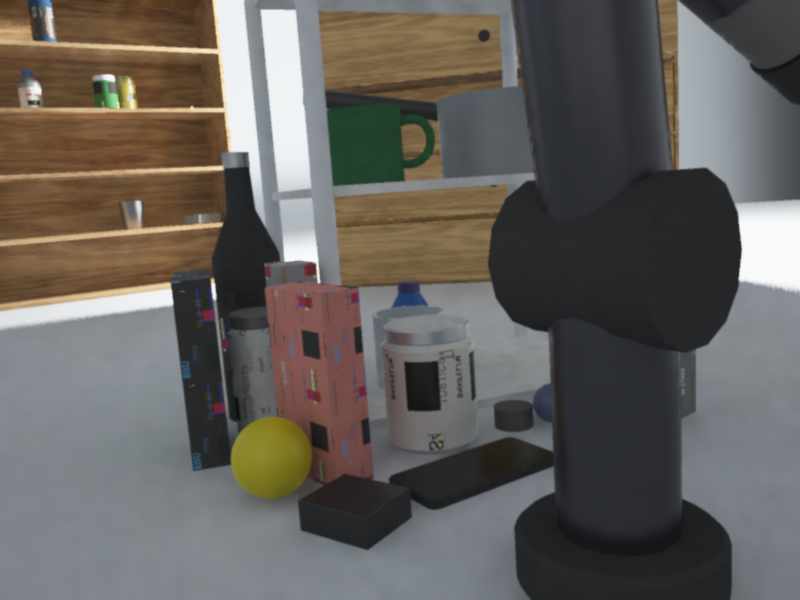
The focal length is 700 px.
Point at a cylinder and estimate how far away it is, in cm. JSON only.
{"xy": [513, 415], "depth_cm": 70.3}
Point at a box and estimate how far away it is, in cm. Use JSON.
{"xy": [355, 510], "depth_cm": 50.0}
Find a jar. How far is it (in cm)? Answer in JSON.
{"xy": [429, 383], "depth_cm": 64.5}
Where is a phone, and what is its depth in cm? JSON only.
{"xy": [472, 472], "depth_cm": 59.3}
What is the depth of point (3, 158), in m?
2.047
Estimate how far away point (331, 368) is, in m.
0.577
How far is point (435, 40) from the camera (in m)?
1.656
